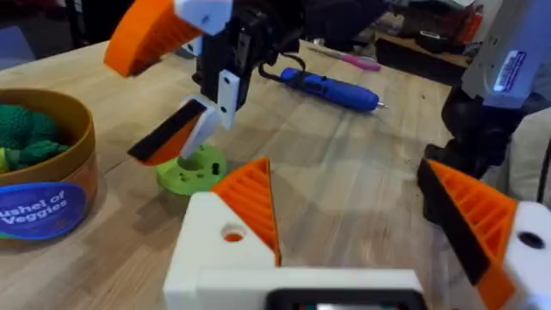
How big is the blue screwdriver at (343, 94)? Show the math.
Physical size ≈ 23.5 cm
Edges: (281, 76), (388, 107)
Size in pixels = √((388 - 281)² + (107 - 76)²) = 111 px
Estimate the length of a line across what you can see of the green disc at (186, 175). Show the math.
Physical size ≈ 8.3 cm
Edges: (164, 187), (224, 158)
Size in pixels = √((224 - 164)² + (187 - 158)²) = 67 px
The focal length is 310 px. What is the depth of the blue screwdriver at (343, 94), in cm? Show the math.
Distance = focal length · physical size / size in pixels = 310 · 23.5 / 111 = 65.6 cm
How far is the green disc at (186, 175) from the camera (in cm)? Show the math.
Distance = focal length · physical size / size in pixels = 310 · 8.3 / 67 = 38.4 cm
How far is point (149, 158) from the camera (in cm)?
27.8
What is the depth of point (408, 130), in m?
0.607
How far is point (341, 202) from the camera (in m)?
0.411
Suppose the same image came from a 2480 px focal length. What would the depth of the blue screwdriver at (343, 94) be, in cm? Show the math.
Distance = focal length · physical size / size in pixels = 2480 · 23.5 / 111 = 525.0 cm
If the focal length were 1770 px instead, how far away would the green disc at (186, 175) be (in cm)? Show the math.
Distance = focal length · physical size / size in pixels = 1770 · 8.3 / 67 = 219.3 cm
